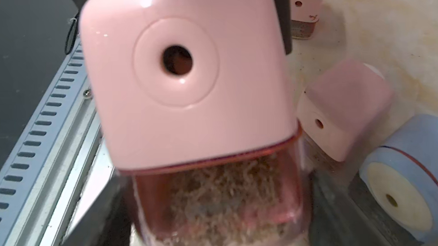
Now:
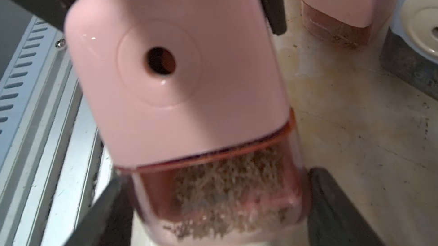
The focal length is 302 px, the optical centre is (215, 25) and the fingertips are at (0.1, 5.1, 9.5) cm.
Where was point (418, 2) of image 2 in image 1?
[377, 170]
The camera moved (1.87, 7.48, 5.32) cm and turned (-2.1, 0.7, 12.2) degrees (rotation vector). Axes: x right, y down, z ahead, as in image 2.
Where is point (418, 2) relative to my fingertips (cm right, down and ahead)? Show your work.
In image 1: (377, 170)
Lens distortion: small, but non-square pixels can throw off triangulation
Depth by eye ≈ 16.8 cm
Right of the camera = (x − centre x) × depth / focal length = (418 − 215) × 16.8 / 302 = 11.3 cm
Down from the camera = (y − centre y) × depth / focal length = (2 − 25) × 16.8 / 302 = -1.3 cm
From the fingertips = (right, down, depth) − fingertips = (11.3, -1.3, 16.8) − (0.1, 5.1, 9.5) = (11.2, -6.4, 7.3) cm
Between the fingers? no
